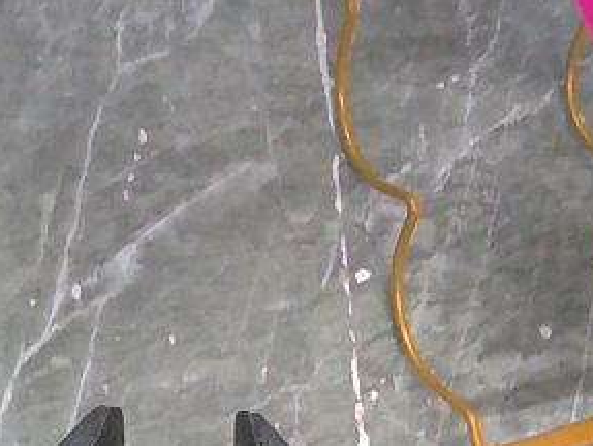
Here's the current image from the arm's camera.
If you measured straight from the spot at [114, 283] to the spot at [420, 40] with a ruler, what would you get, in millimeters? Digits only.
222
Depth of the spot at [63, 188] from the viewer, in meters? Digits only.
0.362
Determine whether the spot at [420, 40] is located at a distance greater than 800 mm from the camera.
no
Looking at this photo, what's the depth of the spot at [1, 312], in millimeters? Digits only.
335
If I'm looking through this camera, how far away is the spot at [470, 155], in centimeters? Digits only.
46.1
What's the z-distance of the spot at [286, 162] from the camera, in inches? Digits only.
16.3
